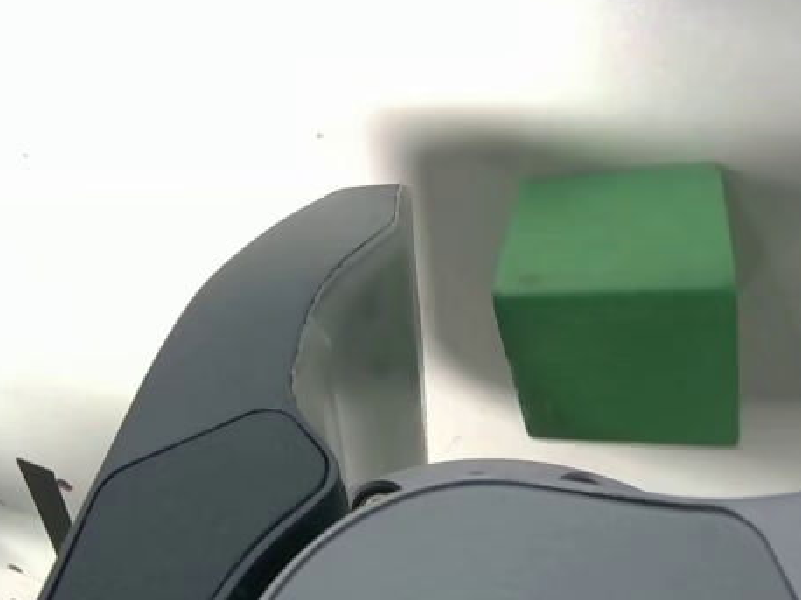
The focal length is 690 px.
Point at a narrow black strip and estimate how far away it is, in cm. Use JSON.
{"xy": [41, 480], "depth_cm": 32.5}
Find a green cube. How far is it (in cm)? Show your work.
Location: (614, 301)
Opposite edges: (495, 310), (735, 304)
Span in pixels = sqrt((735 - 495)^2 + (310 - 304)^2) = 240 px
Physical span: about 3.7 cm
Depth = focal length * physical span / span in pixels = 690 * 3.7 / 240 = 10.6 cm
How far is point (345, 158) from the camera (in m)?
0.16
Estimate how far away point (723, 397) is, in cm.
11.4
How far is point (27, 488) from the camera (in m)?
0.34
